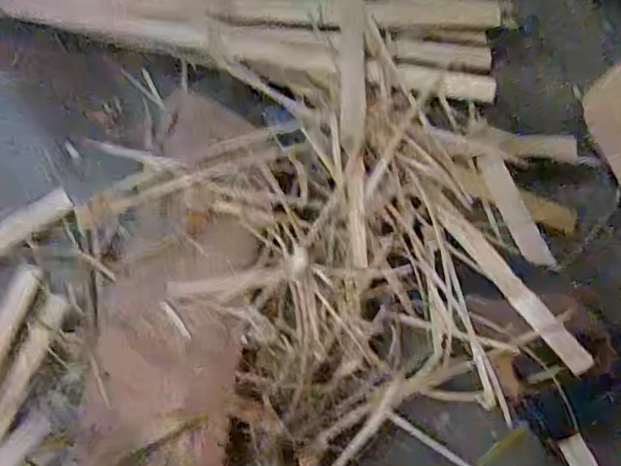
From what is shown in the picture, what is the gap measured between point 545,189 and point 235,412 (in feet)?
1.17

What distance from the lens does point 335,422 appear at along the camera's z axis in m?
0.48

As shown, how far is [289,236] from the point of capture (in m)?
0.49

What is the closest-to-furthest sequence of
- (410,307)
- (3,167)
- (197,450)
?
1. (197,450)
2. (410,307)
3. (3,167)

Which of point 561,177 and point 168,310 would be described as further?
point 561,177

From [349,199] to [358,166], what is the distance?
0.110ft

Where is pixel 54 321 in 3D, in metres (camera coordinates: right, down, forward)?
(-0.227, 0.079, 0.519)

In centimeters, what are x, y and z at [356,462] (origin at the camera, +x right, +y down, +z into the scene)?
(3.9, 19.2, 47.6)

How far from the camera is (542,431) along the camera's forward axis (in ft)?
1.54

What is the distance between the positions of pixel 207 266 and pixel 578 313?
324mm

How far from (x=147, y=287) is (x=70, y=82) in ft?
0.90

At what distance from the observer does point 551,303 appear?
1.612ft

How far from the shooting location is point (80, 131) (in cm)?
60.8

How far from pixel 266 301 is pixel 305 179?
0.12 m

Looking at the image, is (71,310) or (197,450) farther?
(71,310)

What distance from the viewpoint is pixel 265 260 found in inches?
19.32

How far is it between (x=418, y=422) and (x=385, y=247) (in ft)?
0.51

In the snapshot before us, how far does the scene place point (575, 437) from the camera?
1.529ft

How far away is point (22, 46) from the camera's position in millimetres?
636

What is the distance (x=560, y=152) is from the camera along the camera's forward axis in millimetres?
565

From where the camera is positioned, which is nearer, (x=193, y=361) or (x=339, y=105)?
(x=193, y=361)

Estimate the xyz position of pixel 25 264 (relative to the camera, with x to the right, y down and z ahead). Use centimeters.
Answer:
(-26.4, 2.9, 54.6)

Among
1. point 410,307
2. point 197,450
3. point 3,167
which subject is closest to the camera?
point 197,450
